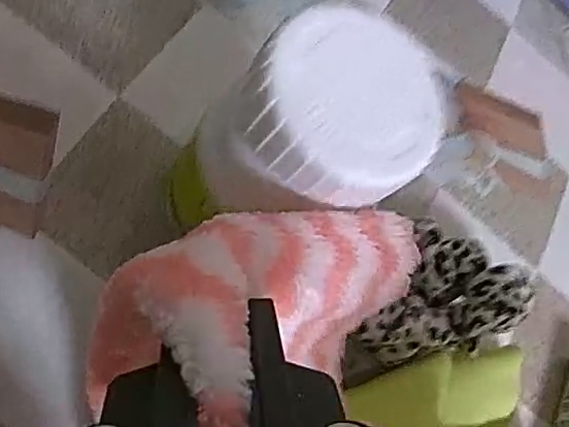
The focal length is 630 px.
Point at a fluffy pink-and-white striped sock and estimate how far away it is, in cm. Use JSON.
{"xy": [266, 273], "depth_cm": 13.2}
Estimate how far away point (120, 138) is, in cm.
24.4
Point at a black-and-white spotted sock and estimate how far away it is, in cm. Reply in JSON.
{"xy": [452, 294], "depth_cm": 22.3}
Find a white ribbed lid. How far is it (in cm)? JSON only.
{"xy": [343, 108], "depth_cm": 15.0}
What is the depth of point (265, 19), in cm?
28.4
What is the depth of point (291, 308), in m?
0.13
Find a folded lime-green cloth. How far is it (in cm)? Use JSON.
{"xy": [441, 392], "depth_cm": 22.2}
